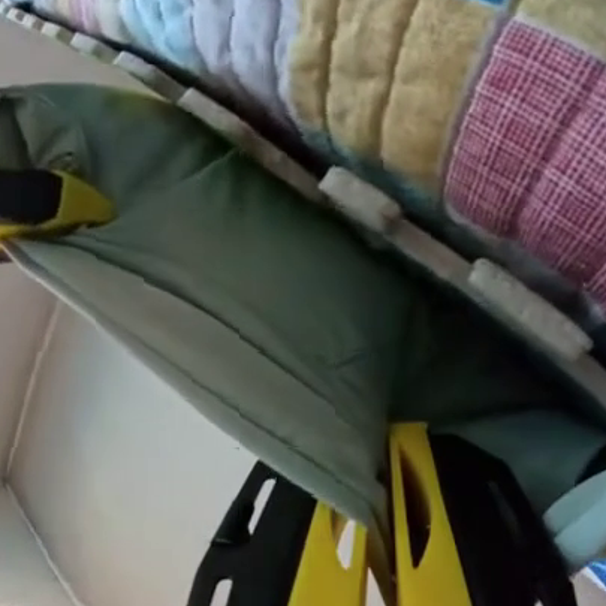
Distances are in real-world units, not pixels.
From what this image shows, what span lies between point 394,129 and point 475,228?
36mm

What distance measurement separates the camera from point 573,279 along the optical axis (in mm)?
96

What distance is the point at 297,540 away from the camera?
76 millimetres

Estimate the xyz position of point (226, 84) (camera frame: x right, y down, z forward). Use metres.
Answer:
(-0.032, -0.086, 0.160)

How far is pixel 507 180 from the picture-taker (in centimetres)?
9.4

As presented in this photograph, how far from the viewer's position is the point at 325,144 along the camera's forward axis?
0.145 m

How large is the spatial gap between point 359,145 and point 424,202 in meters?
0.026

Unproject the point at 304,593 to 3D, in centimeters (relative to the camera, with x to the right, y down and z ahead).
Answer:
(-0.2, 5.1, 6.4)

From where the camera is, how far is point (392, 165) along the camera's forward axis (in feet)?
0.404

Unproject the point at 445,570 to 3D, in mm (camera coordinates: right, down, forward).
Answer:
(25, 49, 64)

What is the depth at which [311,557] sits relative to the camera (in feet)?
0.235

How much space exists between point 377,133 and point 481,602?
119 mm

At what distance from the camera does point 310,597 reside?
6.3cm

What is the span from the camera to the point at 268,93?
0.145 metres

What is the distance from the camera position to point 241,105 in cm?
16.5

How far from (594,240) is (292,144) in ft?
0.372
